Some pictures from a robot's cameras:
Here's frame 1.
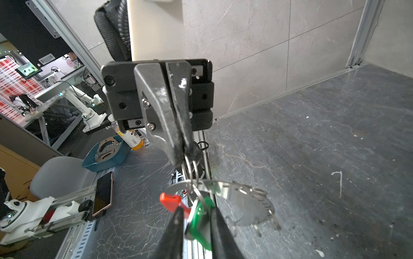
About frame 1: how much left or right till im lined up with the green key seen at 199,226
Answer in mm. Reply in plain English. Centering the tool tip on the green key seen at 199,226 calls for a sideways translation of 2 millimetres right.
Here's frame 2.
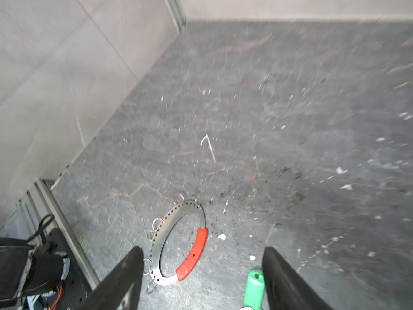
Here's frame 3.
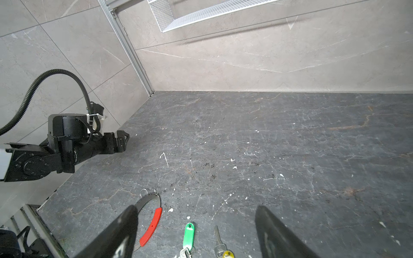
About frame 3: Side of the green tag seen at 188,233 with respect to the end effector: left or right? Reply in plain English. Aligning the TCP with the green tag seen at 188,233 requires a shift to the left.
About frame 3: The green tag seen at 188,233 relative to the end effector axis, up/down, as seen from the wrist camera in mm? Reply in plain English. The up/down move of the end effector in its own frame that lines it up with the green tag seen at 188,233 is 248 millimetres down.
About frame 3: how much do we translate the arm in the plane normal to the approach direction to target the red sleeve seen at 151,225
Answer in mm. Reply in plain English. Aligning the claw with the red sleeve seen at 151,225 in the gripper frame takes 108 millimetres left and 270 millimetres down.
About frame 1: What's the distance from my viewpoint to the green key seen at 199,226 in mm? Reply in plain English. The green key seen at 199,226 is at a depth of 81 millimetres.
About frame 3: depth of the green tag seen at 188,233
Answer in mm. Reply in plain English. The green tag seen at 188,233 sits 318 millimetres from the camera.
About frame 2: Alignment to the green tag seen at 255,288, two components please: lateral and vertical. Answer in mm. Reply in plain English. Lining the jaws up with the green tag seen at 255,288 requires a translation of 71 millimetres right and 166 millimetres down.
